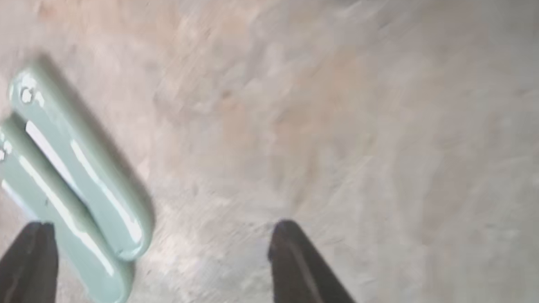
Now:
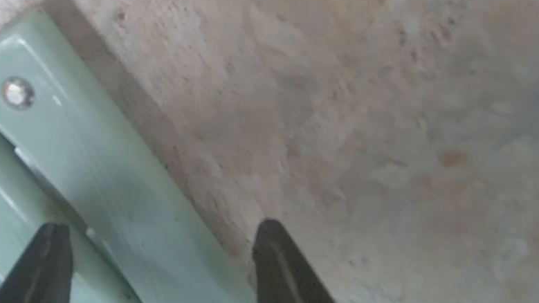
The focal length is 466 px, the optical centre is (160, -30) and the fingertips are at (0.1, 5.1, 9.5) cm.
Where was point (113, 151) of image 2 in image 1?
[71, 128]
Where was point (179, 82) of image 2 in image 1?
[101, 76]
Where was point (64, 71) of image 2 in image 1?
[46, 87]
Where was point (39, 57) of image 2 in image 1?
[35, 80]
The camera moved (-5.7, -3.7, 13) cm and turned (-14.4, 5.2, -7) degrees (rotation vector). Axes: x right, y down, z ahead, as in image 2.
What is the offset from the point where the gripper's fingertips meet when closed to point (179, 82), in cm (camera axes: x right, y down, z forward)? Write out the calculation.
Match in image 1: (101, 76)
Lens distortion: small
Without the rotation = (101, 76) rotated by (14.4, -5.2, 7) degrees = (54, -52)
Parallax in y = -52 - 82 = -134 px
Pixels from centre = -52 - (-30) = -22 px
Depth = (focal length * move down - pixels from centre * move ahead) / parallax = (466 * (-3.7) - (-22) * 13) / (-134) = (-1724.2 - (-286)) / (-134) = -1438.2 / (-134) = 10.7 cm
Right of the camera ≈ 0.4 cm
Down from the camera ≈ 2.4 cm
From the fingertips = (right, down, depth) - fingertips = (0.4, 2.4, 10.7) - (0.1, 5.1, 9.5) = (0.3, -2.7, 1.2) cm
Between the fingers? no
